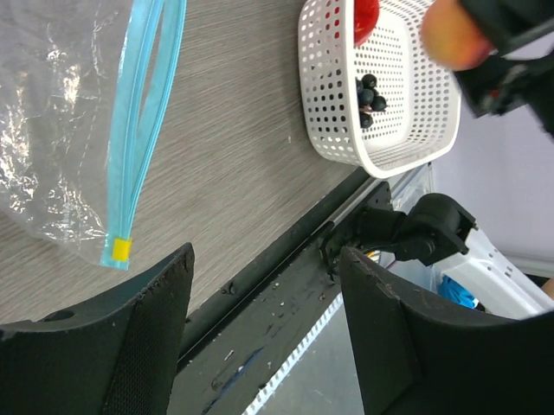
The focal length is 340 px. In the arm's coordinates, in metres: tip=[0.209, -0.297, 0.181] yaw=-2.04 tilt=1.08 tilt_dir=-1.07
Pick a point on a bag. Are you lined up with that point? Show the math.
Bag: at (80, 125)
Going straight down, the gripper lands at: (116, 223)
Offset right in the image ≈ -0.048 m
Offset up in the image ≈ 0.059 m
Image right, in the arm's axes = (cos(yaw), sin(yaw)) = (cos(-2.04), sin(-2.04)) = (-0.452, -0.892)
Image up, in the arm's axes = (-sin(yaw), cos(yaw)) = (0.892, -0.452)
Move = offset right · image right + offset up · image up = -0.048 · (-0.452, -0.892) + 0.059 · (0.892, -0.452) = (0.074, 0.016) m
Goal = tip + move = (0.209, -0.297) + (0.074, 0.016) = (0.283, -0.281) m
Distance to move = √(0.074² + 0.016²) = 0.076 m
Lined up (within 0.02 m)? 0.076 ≥ 0.02, so no
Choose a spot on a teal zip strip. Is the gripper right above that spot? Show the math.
Teal zip strip: at (133, 136)
Going straight down, the gripper lands at: (116, 223)
Offset right in the image ≈ -0.024 m (measured in the arm's xy plane; from this camera angle, the point appears right of the landing spot)
Offset up in the image ≈ 0.055 m
Image right, in the arm's axes = (cos(yaw), sin(yaw)) = (cos(-2.04), sin(-2.04)) = (-0.452, -0.892)
Image up, in the arm's axes = (-sin(yaw), cos(yaw)) = (0.892, -0.452)
Move = offset right · image right + offset up · image up = -0.024 · (-0.452, -0.892) + 0.055 · (0.892, -0.452) = (0.060, -0.003) m
Goal = tip + move = (0.209, -0.297) + (0.060, -0.003) = (0.269, -0.300) m
Distance to move = √(0.060² + (-0.003)²) = 0.060 m
Lined up (within 0.02 m)? 0.060 ≥ 0.02, so no
